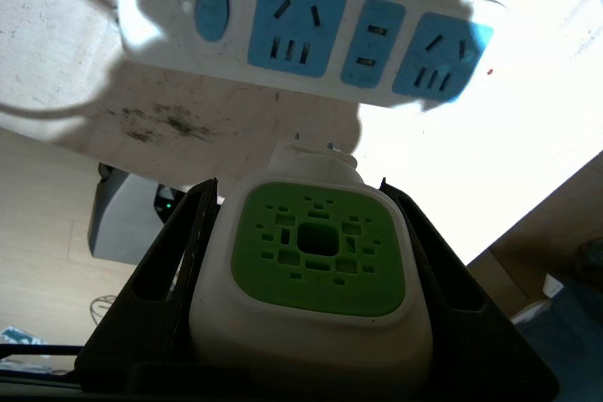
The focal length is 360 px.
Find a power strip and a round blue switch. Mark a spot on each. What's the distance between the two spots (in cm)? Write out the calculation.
Power strip: pixel (376, 52), depth ~ 15.6 cm
Round blue switch: pixel (210, 27), depth ~ 14.6 cm
Difference in the image plane ~ 7.1 cm
Depth difference = 15.6 - 14.6 = 1.0 cm
Total distance = sqrt(difference in the image plane**2 + depth difference**2) = sqrt(7.1**2 + 1.0**2) = 7.2 cm
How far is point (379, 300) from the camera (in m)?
0.078
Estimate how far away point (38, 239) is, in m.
1.124
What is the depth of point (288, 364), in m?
0.072
